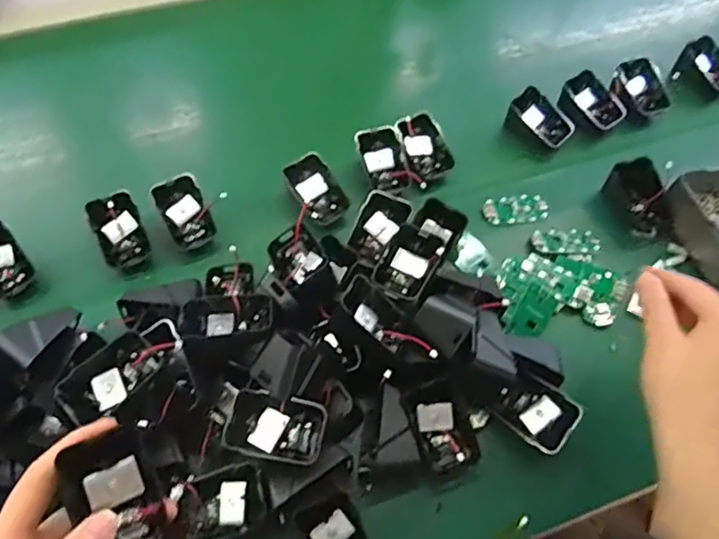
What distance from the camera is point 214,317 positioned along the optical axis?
0.458 m

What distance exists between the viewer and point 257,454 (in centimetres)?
42.0

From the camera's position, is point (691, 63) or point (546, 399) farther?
point (691, 63)

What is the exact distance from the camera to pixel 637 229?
0.585 m

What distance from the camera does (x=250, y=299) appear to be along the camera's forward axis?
45.2 cm

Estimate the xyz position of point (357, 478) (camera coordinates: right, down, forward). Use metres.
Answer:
(-0.002, 0.160, 0.457)

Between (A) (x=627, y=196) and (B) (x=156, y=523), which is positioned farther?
(A) (x=627, y=196)

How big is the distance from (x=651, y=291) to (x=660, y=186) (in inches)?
7.32

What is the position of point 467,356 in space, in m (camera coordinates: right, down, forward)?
(0.082, 0.067, 0.453)

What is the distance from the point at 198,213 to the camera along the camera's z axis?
1.811ft

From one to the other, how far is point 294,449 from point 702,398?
27.4 cm

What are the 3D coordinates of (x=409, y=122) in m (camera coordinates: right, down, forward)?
(0.051, -0.152, 0.596)

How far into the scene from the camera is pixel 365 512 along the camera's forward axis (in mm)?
451

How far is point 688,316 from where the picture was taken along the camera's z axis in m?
0.414

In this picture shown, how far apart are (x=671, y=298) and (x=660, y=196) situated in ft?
0.626

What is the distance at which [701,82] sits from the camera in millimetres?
705

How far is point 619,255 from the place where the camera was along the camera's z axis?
582 mm

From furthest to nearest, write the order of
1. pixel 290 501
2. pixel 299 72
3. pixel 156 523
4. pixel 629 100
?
pixel 299 72 > pixel 629 100 > pixel 290 501 > pixel 156 523

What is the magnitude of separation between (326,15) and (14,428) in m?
0.565

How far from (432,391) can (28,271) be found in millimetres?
370

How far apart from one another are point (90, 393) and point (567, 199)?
0.487 metres

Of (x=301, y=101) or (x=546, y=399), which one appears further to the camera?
(x=301, y=101)

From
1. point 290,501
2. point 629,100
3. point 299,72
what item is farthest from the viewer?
point 299,72
